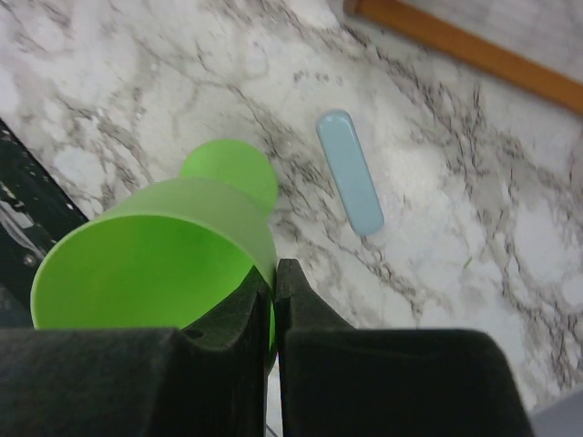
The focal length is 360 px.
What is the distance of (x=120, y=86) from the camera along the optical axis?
32.9 cm

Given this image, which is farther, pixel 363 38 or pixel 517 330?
pixel 517 330

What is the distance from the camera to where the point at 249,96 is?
1.054 feet

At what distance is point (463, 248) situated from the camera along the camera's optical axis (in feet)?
1.08

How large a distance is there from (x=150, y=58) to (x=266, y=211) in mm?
182

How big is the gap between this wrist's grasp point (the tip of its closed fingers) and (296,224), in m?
0.19

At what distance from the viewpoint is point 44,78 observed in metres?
0.33

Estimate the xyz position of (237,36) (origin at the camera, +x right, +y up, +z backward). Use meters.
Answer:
(-0.049, 0.161, -0.312)

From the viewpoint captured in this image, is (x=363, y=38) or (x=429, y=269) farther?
(x=429, y=269)

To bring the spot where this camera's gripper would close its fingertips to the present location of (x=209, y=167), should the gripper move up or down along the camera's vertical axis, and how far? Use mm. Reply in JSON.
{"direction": "up", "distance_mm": 56}

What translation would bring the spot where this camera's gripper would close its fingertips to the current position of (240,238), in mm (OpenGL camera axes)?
(-11, 12, 28)

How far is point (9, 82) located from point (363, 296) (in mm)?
397

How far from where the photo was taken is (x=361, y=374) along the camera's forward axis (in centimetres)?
3.2

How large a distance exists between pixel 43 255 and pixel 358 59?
1.207ft

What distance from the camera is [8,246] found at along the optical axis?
369 millimetres

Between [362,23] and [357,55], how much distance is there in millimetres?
25

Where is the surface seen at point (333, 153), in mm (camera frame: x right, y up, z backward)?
(31, 52, -278)

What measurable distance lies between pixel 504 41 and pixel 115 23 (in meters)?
0.34

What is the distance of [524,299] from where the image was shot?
33.5 cm

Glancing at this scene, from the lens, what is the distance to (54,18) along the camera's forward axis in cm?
32.3

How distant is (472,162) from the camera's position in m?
0.32

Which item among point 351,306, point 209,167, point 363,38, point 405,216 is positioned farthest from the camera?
point 351,306

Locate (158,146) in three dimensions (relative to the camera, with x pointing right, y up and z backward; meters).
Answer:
(-0.128, 0.070, -0.337)

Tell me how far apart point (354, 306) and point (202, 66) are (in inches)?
10.43

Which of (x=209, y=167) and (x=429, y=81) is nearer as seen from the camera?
(x=209, y=167)

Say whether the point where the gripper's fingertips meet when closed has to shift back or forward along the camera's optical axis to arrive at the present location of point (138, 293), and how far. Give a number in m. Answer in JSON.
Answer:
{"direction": "forward", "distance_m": 0.019}

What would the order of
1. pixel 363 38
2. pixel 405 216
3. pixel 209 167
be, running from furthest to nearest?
1. pixel 405 216
2. pixel 363 38
3. pixel 209 167
